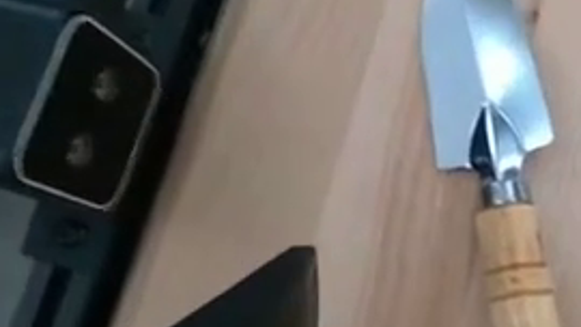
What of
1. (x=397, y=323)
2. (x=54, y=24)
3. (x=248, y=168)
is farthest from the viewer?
(x=248, y=168)

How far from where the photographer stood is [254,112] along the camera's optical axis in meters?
0.214

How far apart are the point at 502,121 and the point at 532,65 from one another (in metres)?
0.020

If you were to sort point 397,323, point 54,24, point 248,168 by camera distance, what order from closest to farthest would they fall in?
point 54,24
point 397,323
point 248,168

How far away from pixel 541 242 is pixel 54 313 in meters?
0.139

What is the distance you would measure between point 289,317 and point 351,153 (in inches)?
4.71

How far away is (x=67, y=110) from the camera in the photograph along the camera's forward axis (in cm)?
17.5

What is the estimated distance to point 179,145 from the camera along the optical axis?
0.217m

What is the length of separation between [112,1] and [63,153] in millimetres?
45

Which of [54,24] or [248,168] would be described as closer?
[54,24]

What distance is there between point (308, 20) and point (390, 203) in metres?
0.063

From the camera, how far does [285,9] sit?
0.719 feet

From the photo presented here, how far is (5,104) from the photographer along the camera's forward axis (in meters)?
0.166

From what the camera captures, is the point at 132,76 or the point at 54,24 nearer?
the point at 54,24

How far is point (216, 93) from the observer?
21.8 centimetres

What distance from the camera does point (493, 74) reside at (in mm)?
189

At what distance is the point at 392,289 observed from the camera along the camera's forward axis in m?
0.192

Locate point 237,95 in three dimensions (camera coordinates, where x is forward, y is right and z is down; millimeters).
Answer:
(216, -15, -21)

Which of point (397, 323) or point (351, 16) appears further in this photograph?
point (351, 16)

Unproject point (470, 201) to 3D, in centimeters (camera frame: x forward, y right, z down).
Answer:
(19.2, 5.1, 1.1)

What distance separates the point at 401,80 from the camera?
0.673 ft

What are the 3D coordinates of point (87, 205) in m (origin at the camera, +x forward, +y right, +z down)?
(0.189, -0.051, 0.011)
